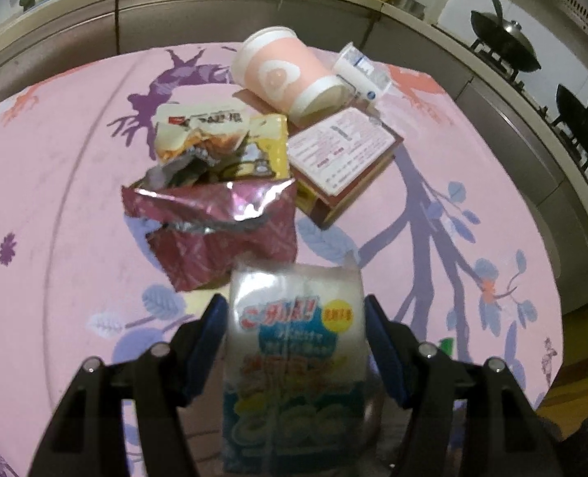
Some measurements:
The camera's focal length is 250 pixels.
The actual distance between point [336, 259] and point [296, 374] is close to 3 inches.
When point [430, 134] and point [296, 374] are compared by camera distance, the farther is point [430, 134].
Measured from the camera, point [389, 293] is 6 inches away.
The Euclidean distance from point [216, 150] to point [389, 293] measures 5 inches.
